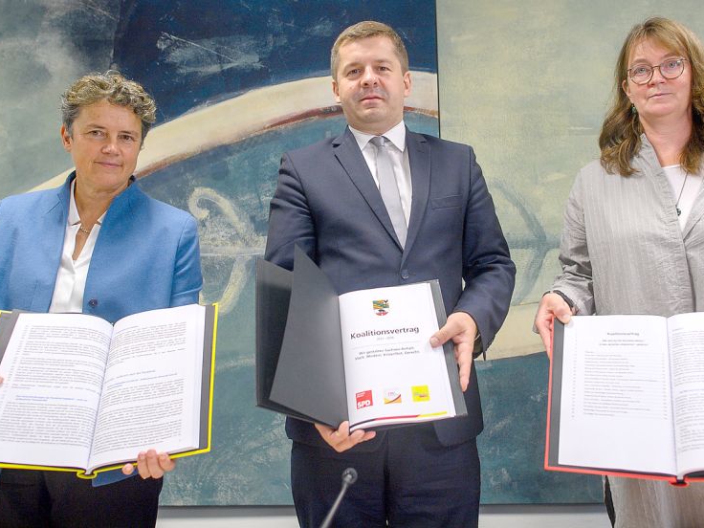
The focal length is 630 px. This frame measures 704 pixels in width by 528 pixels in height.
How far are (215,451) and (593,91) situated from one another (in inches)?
89.7

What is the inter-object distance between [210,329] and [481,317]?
642mm

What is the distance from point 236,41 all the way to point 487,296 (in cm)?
188

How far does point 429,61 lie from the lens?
8.97ft

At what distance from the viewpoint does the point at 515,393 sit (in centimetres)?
266

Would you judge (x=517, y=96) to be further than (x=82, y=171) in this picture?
Yes

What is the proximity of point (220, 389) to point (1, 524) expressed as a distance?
1.33 m

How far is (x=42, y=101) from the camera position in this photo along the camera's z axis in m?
3.01

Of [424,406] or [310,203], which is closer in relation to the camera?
[424,406]

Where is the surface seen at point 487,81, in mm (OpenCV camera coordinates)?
(591, -795, 2723)

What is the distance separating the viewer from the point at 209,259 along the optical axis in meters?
2.87

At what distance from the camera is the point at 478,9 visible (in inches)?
108

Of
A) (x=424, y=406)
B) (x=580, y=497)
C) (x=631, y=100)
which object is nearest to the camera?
(x=424, y=406)

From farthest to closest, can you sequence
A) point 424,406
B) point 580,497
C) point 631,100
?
1. point 580,497
2. point 631,100
3. point 424,406

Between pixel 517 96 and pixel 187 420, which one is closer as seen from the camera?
pixel 187 420

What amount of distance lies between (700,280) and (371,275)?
2.65 ft

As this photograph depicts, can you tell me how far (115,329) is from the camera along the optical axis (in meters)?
1.52

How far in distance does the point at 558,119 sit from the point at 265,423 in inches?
72.6

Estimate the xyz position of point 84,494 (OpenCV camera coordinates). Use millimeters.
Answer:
(-621, 537, 1522)

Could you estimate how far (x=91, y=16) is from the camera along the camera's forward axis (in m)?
2.98

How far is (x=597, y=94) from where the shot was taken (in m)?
2.68

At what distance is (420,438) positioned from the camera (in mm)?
1566

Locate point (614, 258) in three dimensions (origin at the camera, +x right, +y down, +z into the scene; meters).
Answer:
(0.67, -0.01, 1.58)
